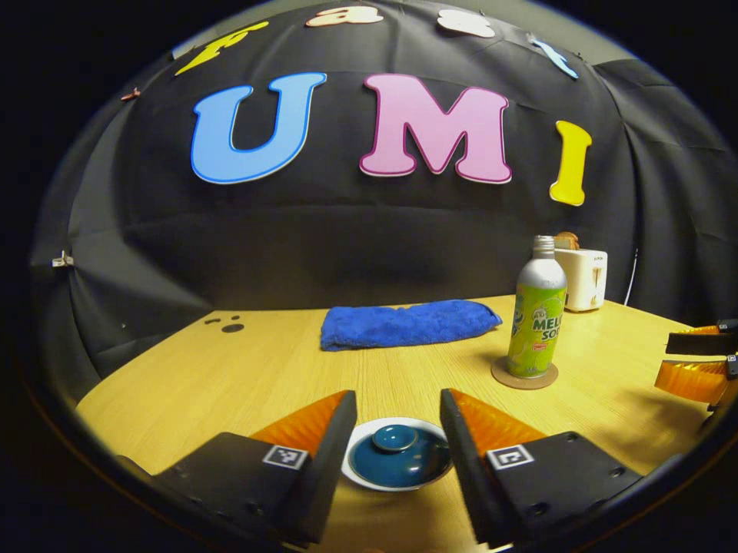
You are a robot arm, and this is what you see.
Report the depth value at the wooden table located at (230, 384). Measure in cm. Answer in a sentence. It's 26.0 cm away.
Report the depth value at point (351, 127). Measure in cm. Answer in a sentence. It's 43.2 cm away.
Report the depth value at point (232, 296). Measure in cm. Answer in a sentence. It's 54.8 cm away.
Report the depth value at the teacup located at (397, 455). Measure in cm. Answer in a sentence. It's 11.1 cm away.
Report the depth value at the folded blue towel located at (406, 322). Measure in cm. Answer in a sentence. It's 42.6 cm away.
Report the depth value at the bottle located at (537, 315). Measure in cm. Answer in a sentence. It's 21.7 cm away.
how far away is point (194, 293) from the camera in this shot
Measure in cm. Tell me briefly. Somewhere near 53.2 cm.
